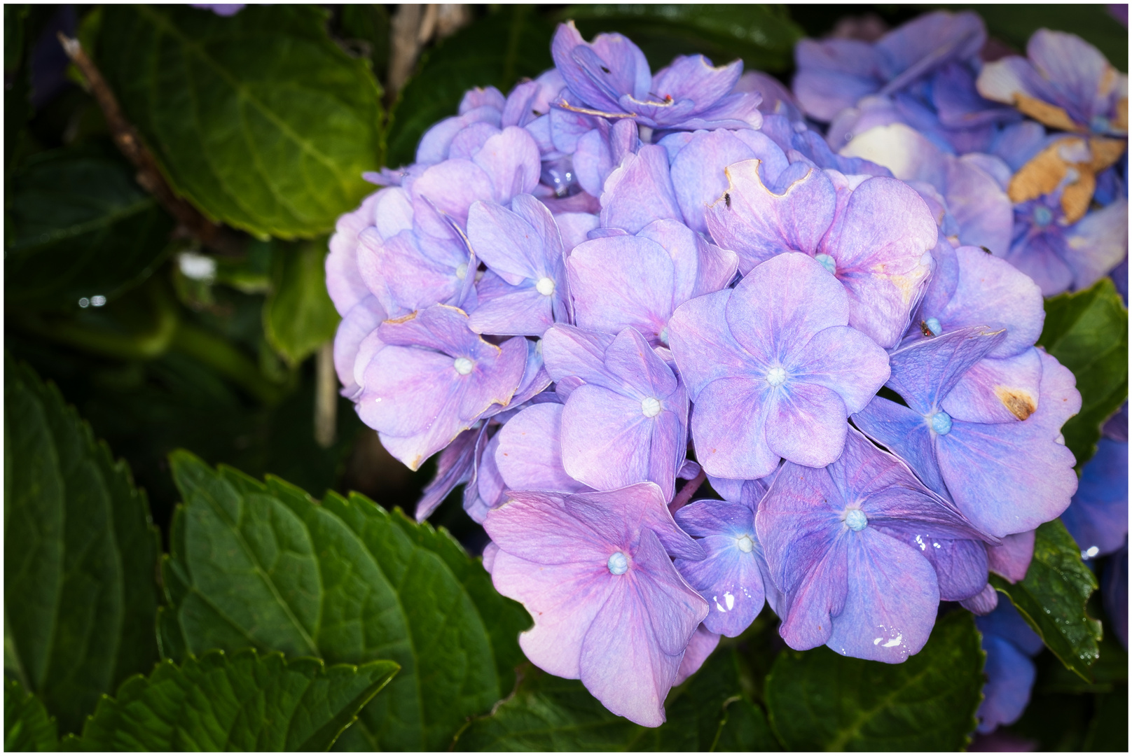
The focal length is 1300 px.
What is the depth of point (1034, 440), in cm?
22.6
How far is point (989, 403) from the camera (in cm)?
22.5
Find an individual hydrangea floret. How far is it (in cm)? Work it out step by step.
Pixel: (601, 590)
Edge pixels: (540, 493), (663, 721)
Apparent size = sqrt((663 - 540)**2 + (721 - 493)**2) = 259 px
True size ~ 4.5 cm
Distance from the camera = focal length * true size / apparent size = 1300 * 4.5 / 259 = 22.6 cm
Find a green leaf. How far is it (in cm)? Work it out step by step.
Pixel: (1058, 598)
Edge pixels: (1038, 528), (1086, 679)
Apparent size = sqrt((1086 - 1038)**2 + (679 - 528)**2) = 158 px
True size ~ 3.0 cm
Distance from the camera = focal length * true size / apparent size = 1300 * 3.0 / 158 = 24.7 cm
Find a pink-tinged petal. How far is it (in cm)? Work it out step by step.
Pixel: (1014, 460)
Edge pixels: (971, 522), (1073, 379)
Apparent size = sqrt((1073 - 971)**2 + (522 - 379)**2) = 176 px
True size ~ 3.0 cm
Distance from the camera = focal length * true size / apparent size = 1300 * 3.0 / 176 = 22.2 cm
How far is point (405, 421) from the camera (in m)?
0.238
